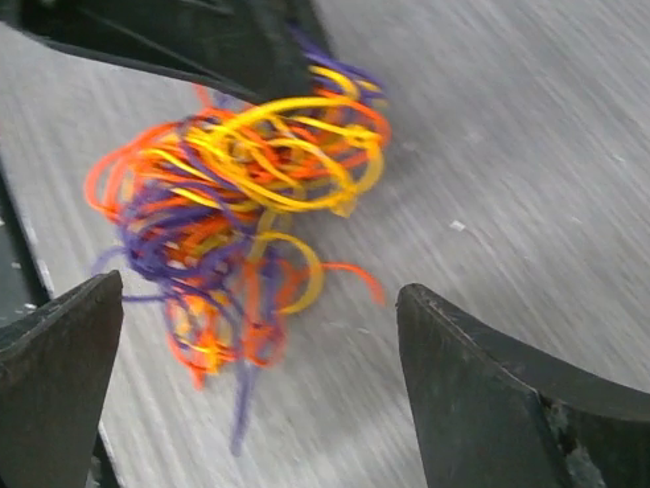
Between pixel <341, 456> and pixel <36, 419>, the greater distance from the camera belongs to pixel <341, 456>.
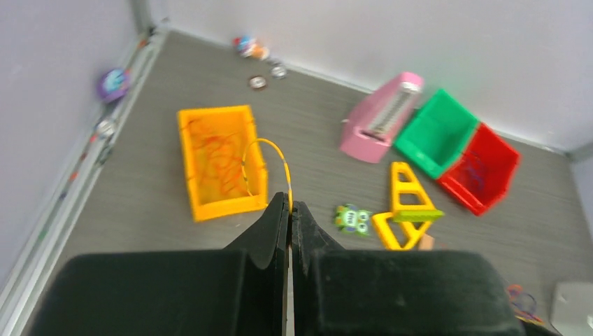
Between pixel <487, 251> and pixel <222, 164>, the greater distance from the camera belongs to pixel <487, 251>.
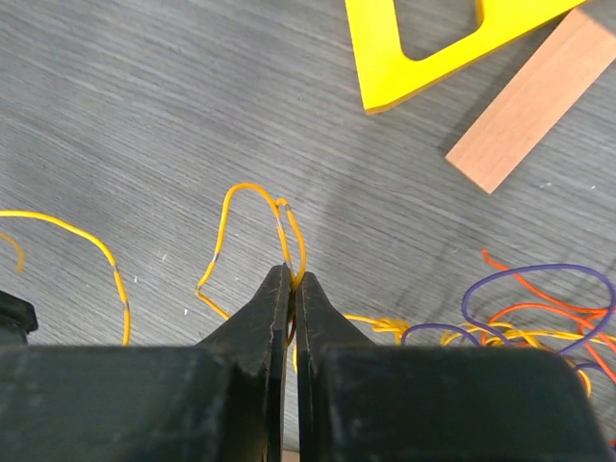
Between pixel <449, 141> and pixel <115, 65>, the greater distance from the camera belongs to pixel <115, 65>.
